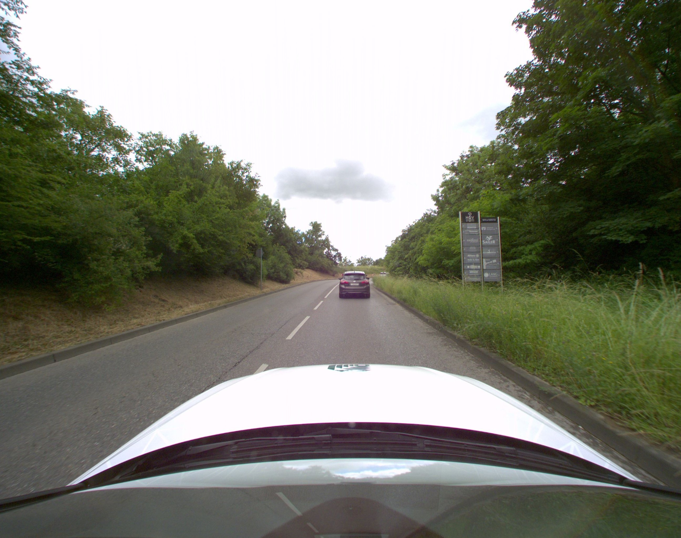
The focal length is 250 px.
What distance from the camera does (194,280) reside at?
13.8m

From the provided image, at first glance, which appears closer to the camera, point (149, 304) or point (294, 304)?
point (149, 304)

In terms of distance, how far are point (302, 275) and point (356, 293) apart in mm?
26157

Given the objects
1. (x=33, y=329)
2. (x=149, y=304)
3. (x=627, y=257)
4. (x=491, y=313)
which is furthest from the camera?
(x=627, y=257)

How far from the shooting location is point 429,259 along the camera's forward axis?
1383 cm

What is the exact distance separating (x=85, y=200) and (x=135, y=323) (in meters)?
4.54

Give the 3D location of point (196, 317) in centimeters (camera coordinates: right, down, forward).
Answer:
(-489, 162, 834)

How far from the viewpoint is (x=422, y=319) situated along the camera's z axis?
7793mm

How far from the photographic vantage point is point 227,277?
57.5 feet

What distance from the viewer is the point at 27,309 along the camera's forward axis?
6.04m

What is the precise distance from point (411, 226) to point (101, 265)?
867 inches

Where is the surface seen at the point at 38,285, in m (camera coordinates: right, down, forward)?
(-8.50, 0.50, 7.06)

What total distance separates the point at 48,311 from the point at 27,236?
2.10 meters

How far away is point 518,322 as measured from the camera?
4.19 m

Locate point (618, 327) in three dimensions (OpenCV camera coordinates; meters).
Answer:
(3.56, 0.78, 3.32)

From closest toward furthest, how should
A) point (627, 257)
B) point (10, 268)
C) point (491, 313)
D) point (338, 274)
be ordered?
point (491, 313) < point (10, 268) < point (627, 257) < point (338, 274)

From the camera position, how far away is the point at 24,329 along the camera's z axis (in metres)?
5.51

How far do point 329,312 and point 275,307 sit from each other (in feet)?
8.47

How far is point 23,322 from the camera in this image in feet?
18.7

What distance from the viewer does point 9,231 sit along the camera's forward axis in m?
5.49

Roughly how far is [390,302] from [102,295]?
10.4m

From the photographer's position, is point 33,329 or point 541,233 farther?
point 541,233

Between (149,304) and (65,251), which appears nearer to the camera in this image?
(65,251)
